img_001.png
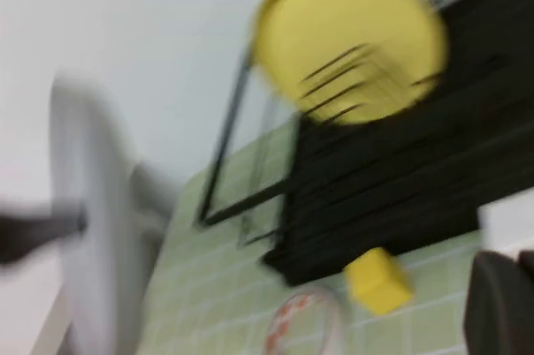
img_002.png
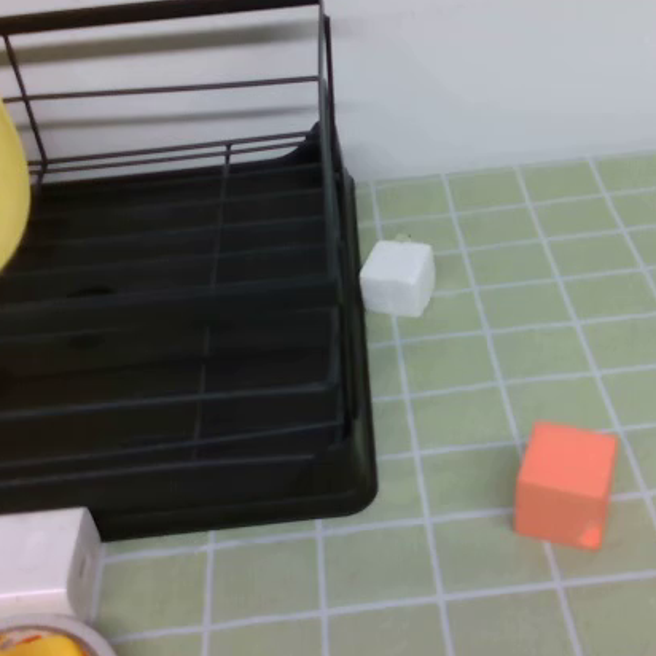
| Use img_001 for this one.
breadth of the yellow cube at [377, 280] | 4.9 cm. |
